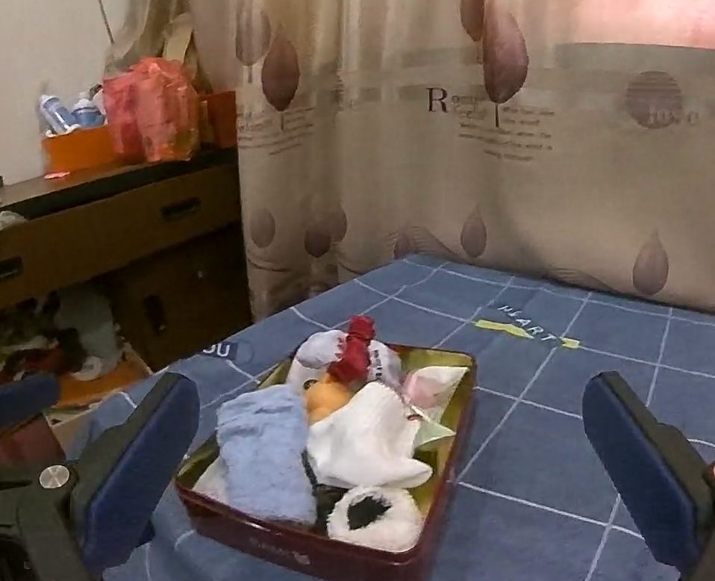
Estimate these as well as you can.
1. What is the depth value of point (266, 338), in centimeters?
55.8 cm
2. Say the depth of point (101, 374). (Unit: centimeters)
98.7 cm
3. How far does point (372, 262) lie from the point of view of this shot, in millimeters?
868 mm
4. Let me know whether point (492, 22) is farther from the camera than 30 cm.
Yes
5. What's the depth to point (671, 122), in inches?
18.0 in
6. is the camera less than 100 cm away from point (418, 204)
Yes
